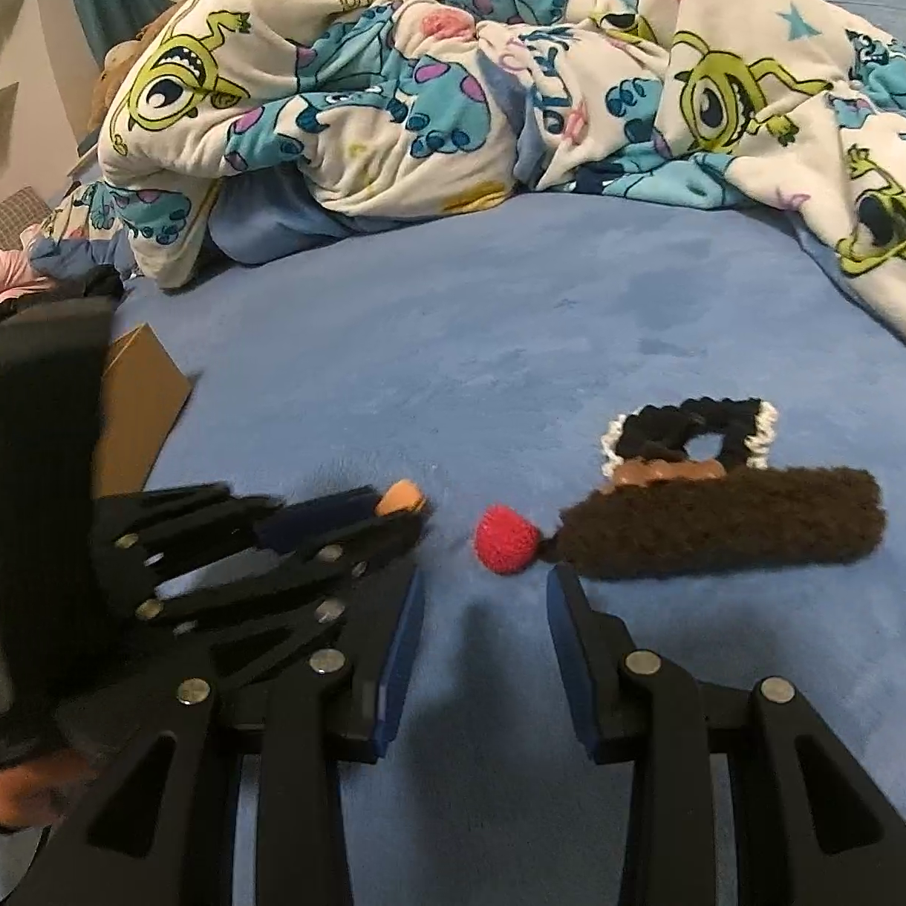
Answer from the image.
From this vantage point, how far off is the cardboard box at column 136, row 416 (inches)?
Approx. 10.9 in
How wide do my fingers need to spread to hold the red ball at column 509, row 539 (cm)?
Approx. 2.5 cm
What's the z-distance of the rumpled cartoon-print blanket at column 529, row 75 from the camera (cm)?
Approx. 36.8 cm
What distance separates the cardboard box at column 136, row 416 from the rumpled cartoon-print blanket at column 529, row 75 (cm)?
Approx. 50.7 cm
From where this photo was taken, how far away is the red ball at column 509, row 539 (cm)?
Approx. 16.2 cm
